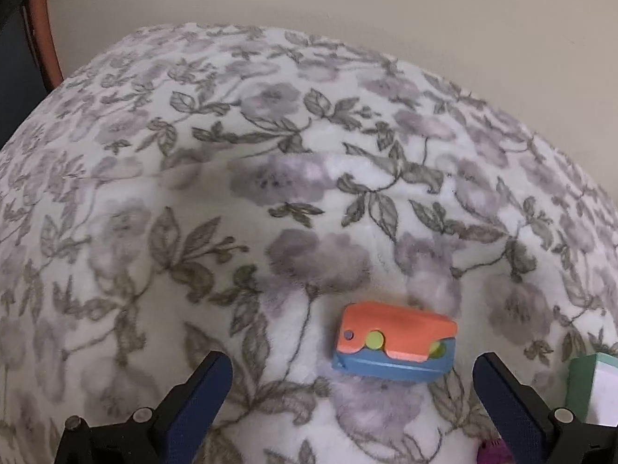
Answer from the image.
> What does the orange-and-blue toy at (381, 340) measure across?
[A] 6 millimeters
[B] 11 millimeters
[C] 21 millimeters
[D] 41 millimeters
D
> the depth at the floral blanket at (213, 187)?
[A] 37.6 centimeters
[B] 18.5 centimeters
B
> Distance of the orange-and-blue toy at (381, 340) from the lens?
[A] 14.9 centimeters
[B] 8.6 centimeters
A
